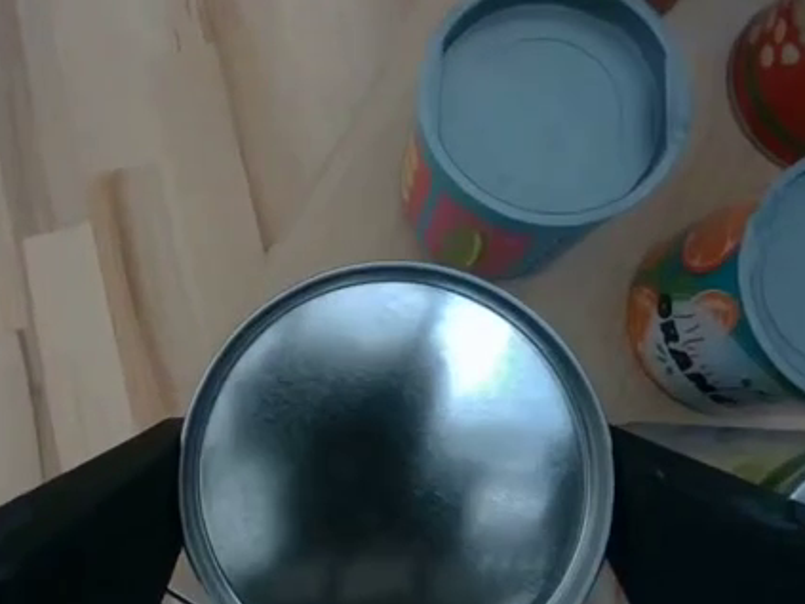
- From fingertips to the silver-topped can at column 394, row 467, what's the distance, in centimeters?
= 1.8
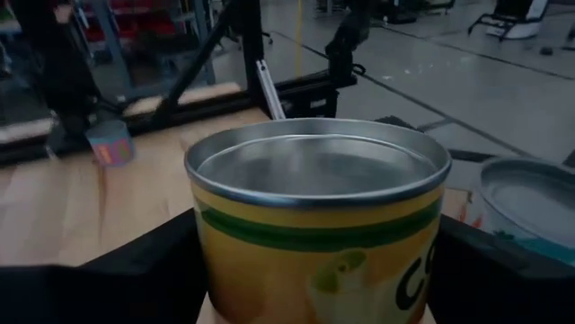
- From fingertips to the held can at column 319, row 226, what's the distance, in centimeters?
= 5.1
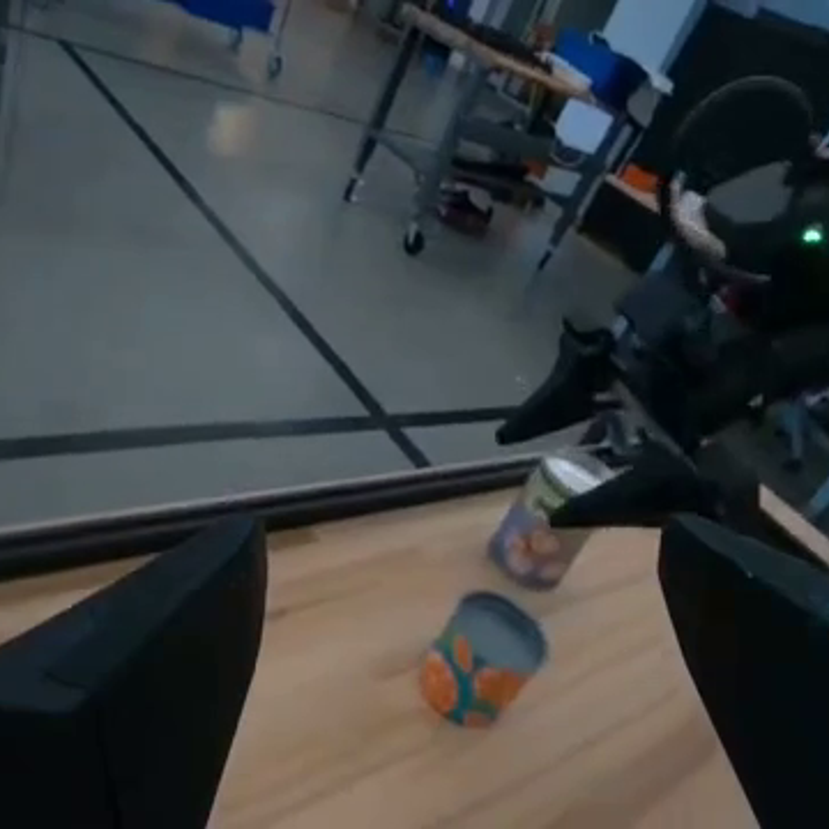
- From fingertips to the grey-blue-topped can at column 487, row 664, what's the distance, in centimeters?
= 35.8
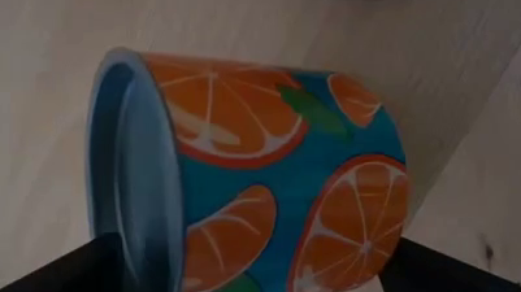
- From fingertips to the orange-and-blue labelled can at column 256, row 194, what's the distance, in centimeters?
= 3.8
